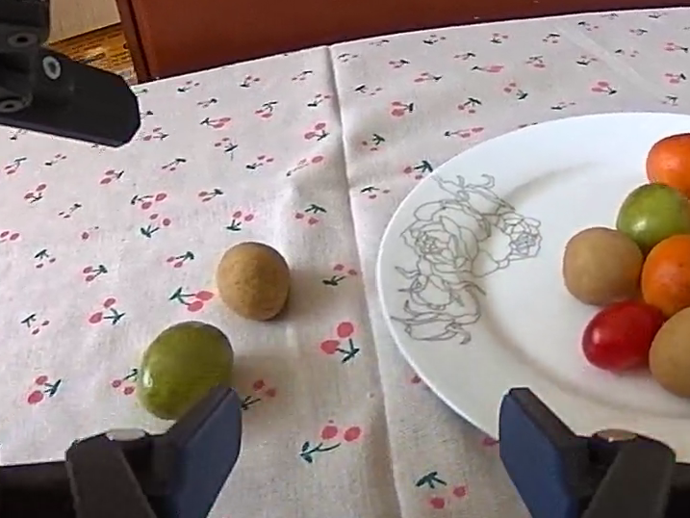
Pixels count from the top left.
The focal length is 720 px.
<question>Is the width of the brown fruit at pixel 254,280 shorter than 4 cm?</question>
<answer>yes</answer>
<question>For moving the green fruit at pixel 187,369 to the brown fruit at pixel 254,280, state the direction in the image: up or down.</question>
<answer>up</answer>
